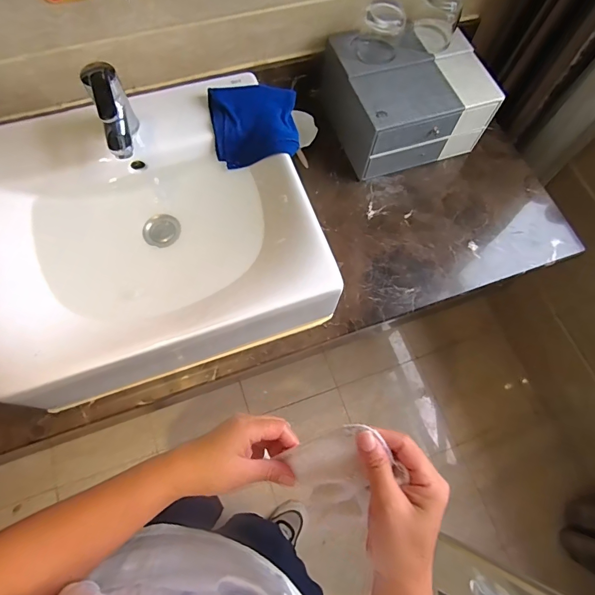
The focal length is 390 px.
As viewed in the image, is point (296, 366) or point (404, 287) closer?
point (404, 287)

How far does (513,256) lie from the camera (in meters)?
0.719

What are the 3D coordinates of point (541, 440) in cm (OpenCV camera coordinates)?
(81.1, 47.4, 128.3)

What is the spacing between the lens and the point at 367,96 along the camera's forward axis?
2.191 ft

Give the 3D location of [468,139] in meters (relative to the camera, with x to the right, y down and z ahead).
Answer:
(0.338, -0.312, 0.764)

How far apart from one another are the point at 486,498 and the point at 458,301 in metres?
0.713

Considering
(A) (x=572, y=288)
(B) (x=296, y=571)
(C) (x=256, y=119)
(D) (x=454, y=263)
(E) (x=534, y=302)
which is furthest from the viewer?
(E) (x=534, y=302)

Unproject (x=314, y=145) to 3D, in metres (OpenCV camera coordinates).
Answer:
(0.034, -0.309, 0.788)

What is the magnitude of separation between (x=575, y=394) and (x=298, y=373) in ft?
2.912

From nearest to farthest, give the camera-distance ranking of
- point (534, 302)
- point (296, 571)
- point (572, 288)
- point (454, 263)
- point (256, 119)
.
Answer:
point (296, 571) < point (256, 119) < point (454, 263) < point (572, 288) < point (534, 302)

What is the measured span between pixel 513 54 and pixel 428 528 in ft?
3.173

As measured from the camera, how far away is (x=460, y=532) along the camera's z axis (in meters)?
1.198

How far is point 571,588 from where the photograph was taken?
1.105 meters

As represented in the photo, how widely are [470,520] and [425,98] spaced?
1.198 metres

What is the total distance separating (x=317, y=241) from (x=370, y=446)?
0.324 m

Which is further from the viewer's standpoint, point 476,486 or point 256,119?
point 476,486

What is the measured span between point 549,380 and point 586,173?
696 mm

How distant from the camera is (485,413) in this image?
1271 millimetres

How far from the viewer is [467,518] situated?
3.933ft

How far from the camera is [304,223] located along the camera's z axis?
1.873 ft

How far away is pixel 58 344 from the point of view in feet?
1.615

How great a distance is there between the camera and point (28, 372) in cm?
47.2

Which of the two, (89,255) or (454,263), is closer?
(89,255)
